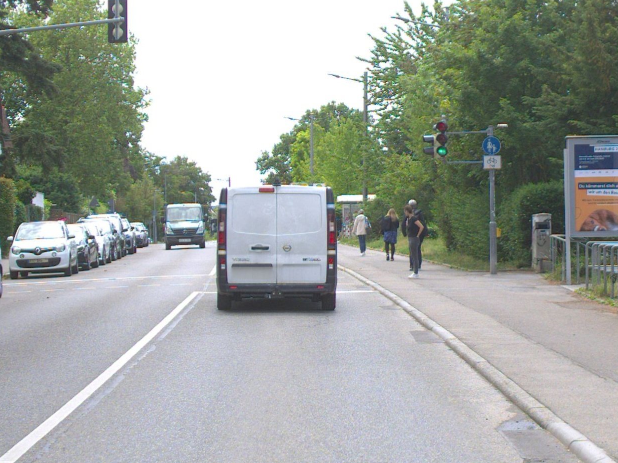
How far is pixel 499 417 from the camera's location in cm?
1274

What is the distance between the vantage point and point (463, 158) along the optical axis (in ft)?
156

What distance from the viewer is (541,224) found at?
42272 mm

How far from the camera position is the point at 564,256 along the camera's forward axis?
40.4 m

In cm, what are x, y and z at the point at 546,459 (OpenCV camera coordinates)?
(146, 140, 1052)

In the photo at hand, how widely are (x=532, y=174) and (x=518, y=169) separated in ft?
4.01

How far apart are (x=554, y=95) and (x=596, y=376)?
22.2 m

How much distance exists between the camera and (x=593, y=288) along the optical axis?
30628 mm

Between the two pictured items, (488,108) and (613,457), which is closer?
(613,457)

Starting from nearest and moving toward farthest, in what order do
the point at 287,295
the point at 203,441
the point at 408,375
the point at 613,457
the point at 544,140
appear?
the point at 613,457 → the point at 203,441 → the point at 408,375 → the point at 287,295 → the point at 544,140

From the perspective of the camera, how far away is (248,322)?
76.2ft

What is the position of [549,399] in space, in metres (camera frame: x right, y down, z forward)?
(1.90, 1.32, 13.46)

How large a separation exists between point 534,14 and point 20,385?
28.9 metres

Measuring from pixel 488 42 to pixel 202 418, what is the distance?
3097 centimetres

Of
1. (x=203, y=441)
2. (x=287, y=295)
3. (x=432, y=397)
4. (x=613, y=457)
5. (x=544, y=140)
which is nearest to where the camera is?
(x=613, y=457)

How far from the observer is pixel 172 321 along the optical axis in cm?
2311

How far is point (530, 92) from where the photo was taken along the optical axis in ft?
143

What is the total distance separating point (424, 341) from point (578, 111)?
56.2 feet

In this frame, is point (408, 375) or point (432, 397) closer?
point (432, 397)

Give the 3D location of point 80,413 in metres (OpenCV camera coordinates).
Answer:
(-1.71, 1.36, 12.83)

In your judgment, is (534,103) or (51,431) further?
(534,103)

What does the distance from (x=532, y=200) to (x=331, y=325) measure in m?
20.4

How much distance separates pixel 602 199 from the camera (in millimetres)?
33778
